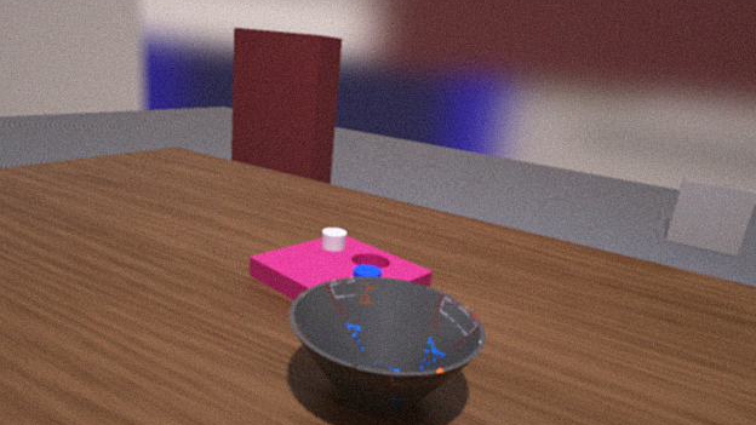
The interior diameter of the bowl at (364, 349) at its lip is 0.100 m.
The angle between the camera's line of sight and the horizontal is 17 degrees.
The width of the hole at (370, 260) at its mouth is 0.033 m.
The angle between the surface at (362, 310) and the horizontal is 56 degrees.
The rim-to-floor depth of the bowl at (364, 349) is 0.043 m.
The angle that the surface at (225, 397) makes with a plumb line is 90 degrees.
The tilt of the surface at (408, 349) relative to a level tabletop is 55 degrees.
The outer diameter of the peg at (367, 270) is 0.021 m.
